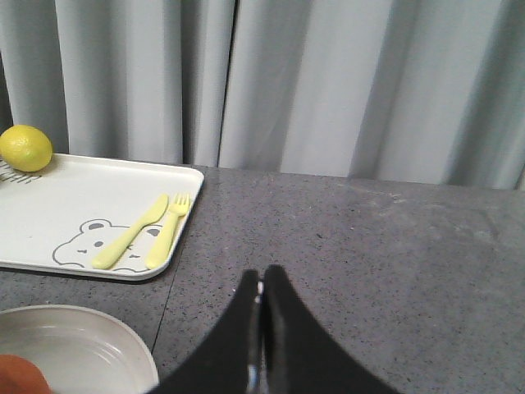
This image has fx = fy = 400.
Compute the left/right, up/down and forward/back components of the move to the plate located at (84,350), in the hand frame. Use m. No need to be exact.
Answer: 0.15 m to the left / 0.17 m down / 0.16 m forward.
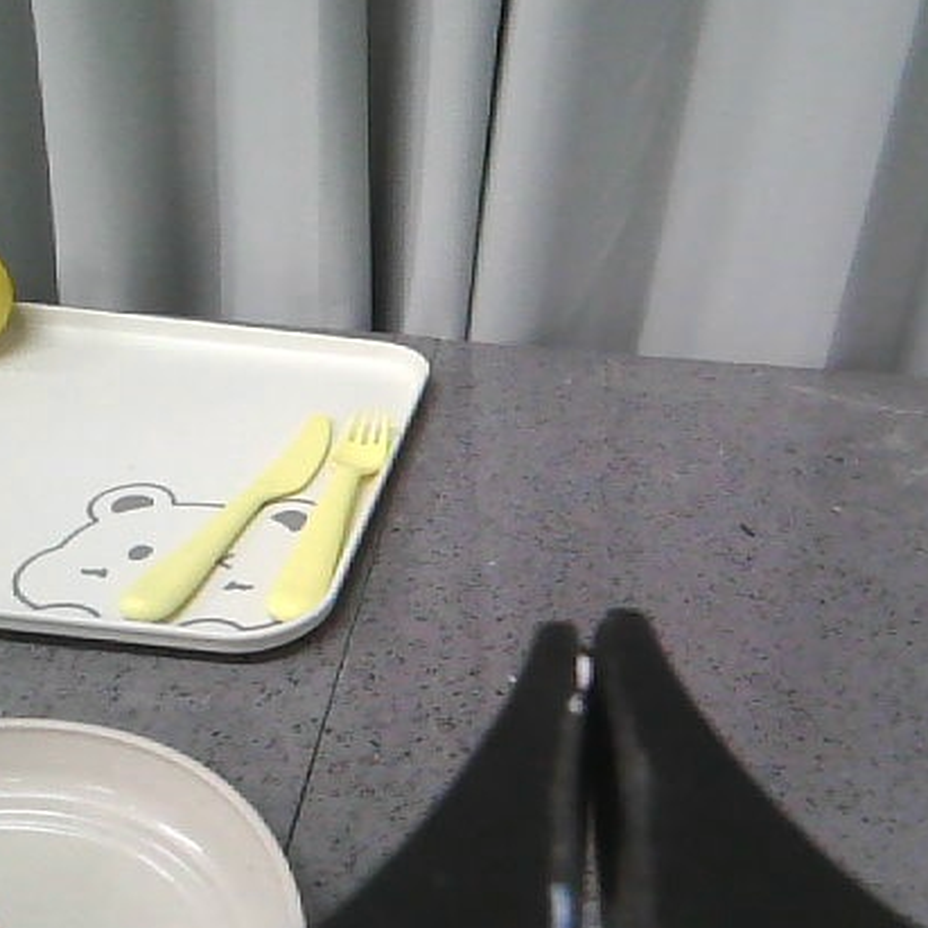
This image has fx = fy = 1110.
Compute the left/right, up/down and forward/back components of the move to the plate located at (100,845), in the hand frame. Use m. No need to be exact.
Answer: 0.15 m to the left / 0.17 m down / 0.16 m forward.
